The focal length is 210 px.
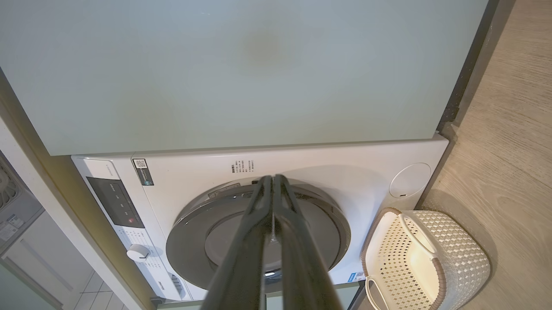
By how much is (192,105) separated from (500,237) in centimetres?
61.2

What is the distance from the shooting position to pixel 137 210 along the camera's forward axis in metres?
0.44

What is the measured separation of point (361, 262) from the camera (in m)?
0.68

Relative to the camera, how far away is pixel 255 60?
1.036 ft

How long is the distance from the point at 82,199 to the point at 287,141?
445 millimetres

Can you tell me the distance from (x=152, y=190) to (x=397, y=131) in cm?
50.5

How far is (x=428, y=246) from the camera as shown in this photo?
38.7 cm

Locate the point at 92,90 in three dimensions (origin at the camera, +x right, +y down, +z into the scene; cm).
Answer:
(-27.3, -9.8, 30.5)

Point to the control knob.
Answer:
(138,252)

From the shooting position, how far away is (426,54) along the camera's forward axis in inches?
13.50

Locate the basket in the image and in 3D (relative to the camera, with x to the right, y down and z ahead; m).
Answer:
(468, 249), at (0.383, 0.187, 0.392)

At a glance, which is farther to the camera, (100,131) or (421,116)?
(421,116)

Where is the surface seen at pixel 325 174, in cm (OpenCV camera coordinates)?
(11.1, 4.3, 45.0)

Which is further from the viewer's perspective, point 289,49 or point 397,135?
point 397,135

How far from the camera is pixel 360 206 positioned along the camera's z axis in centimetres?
52.1

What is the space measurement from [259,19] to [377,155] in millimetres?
342

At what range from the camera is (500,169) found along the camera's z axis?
1.229 ft

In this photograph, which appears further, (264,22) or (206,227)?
(206,227)

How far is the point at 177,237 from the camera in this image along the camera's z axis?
45.1cm
